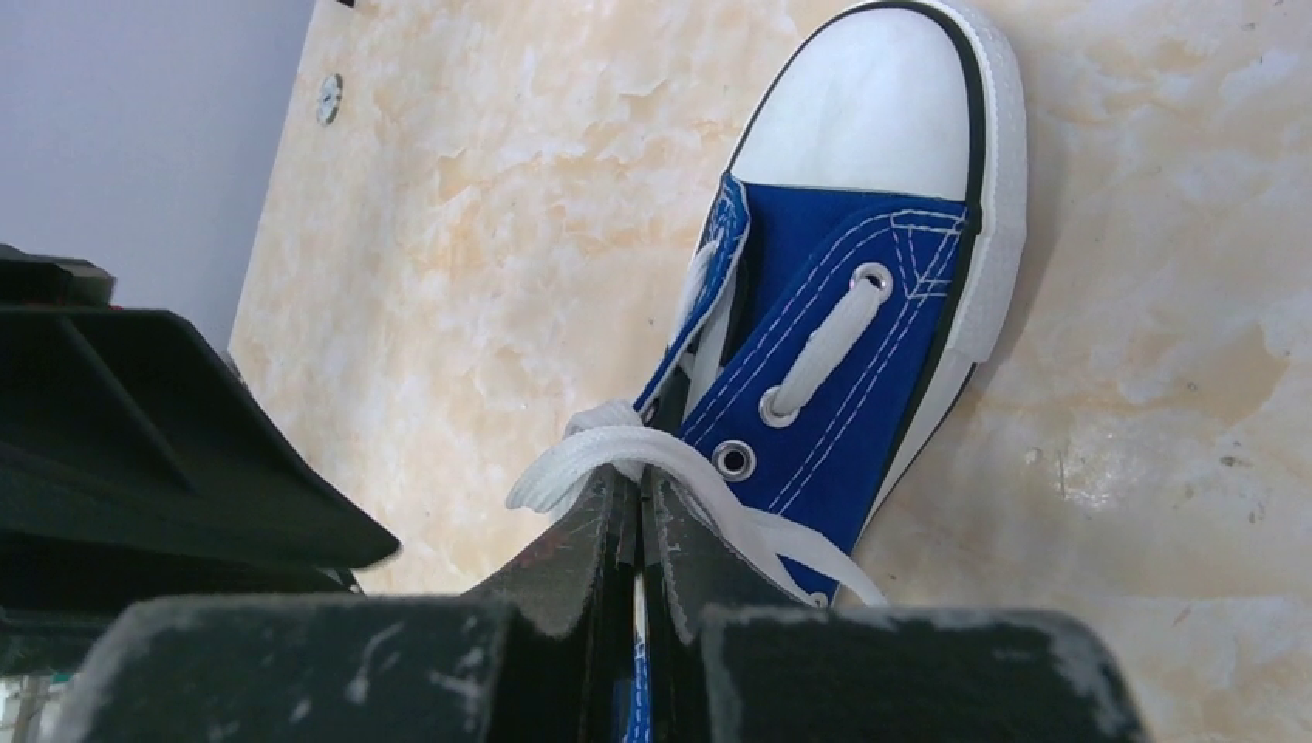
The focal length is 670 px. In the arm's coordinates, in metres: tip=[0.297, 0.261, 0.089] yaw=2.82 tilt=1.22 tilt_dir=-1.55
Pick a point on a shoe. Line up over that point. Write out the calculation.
Shoe: at (850, 285)
Going straight down, the gripper lands at: (638, 468)
Gap right in the image ≈ 0.043 m
Gap up in the image ≈ 0.040 m
Image right, in the arm's axes = (cos(yaw), sin(yaw)) = (cos(2.82), sin(2.82)) = (-0.949, 0.316)
Image up, in the arm's axes = (-sin(yaw), cos(yaw)) = (-0.316, -0.949)
Move = gap right * image right + gap up * image up = 0.043 * (-0.949, 0.316) + 0.040 * (-0.316, -0.949) = (-0.053, -0.024) m
Target = tip + move = (0.297, 0.261) + (-0.053, -0.024) = (0.244, 0.237) m
Distance to move = sqrt((-0.053)^2 + (-0.024)^2) = 0.058 m
Lined up before the move (within 0.02 m)? 0.058 >= 0.02, so no
